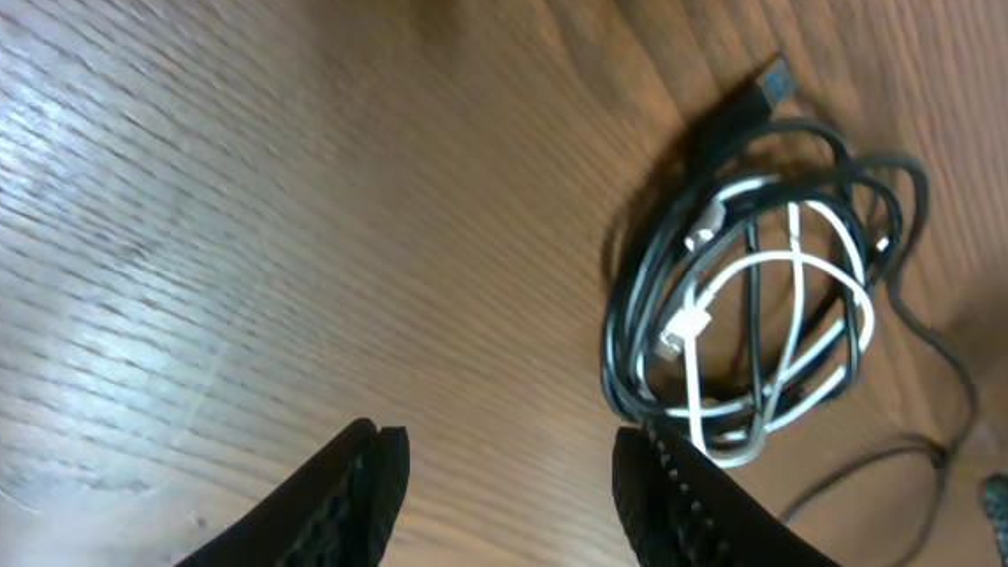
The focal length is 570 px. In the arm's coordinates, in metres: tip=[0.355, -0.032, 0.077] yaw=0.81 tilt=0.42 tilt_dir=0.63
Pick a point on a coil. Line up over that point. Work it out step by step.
Coil: pixel (764, 305)
Where the gripper would land: (388, 224)
Error right in the picture ≈ 0.160 m
Error up in the picture ≈ -0.070 m
Picture right, in the arm's axes = (cos(yaw), sin(yaw)) = (cos(0.81), sin(0.81)) = (0.689, 0.724)
Picture up, in the arm's axes = (-sin(yaw), cos(yaw)) = (-0.724, 0.689)
Move = error right × picture right + error up × picture up = 0.160 × (0.689, 0.724) + (-0.070) × (-0.724, 0.689) = (0.161, 0.068) m
Target = tip + move = (0.355, -0.032) + (0.161, 0.068) = (0.516, 0.036) m
Distance to move = √(0.161² + 0.068²) = 0.175 m
Lined up to begin with (within 0.02 m)? 0.175 ≥ 0.02, so no
